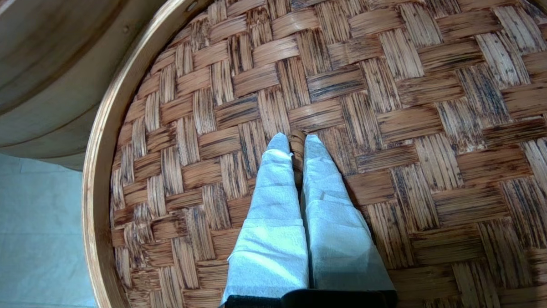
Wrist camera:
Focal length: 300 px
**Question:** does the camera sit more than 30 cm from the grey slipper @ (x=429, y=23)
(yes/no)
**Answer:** Not found.

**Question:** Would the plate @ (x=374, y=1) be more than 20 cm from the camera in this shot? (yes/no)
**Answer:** No plate in view.

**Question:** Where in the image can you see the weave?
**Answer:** (x=388, y=103)

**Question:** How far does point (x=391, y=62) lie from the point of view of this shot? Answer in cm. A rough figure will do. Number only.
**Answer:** 13

